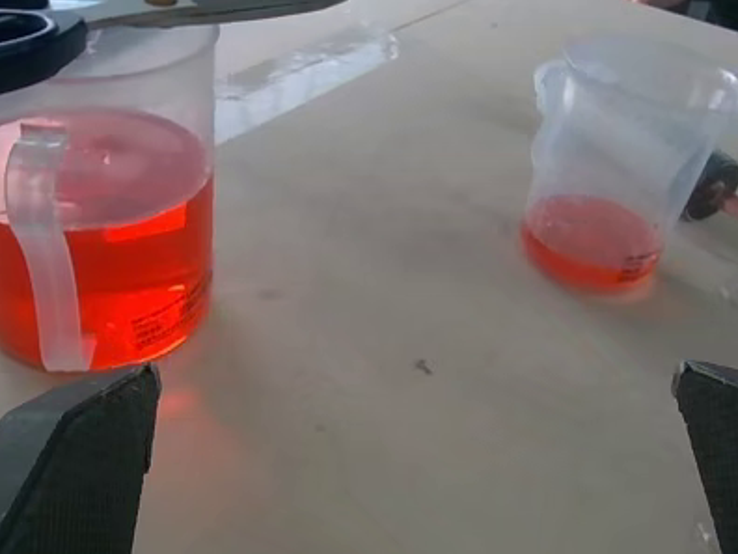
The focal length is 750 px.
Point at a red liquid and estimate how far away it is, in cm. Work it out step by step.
Position in the image: (587, 241)
Opposite edges: (522, 225), (657, 259)
Size in the image = sqrt((657 - 522)^2 + (259 - 225)^2) = 139 px
True size: about 5.7 cm
Depth = focal length * true size / size in the image = 750 * 5.7 / 139 = 30.8 cm
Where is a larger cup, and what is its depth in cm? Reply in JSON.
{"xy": [638, 110], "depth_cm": 26.2}
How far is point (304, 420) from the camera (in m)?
0.228
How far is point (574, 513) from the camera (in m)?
0.209
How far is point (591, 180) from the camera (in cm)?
28.2
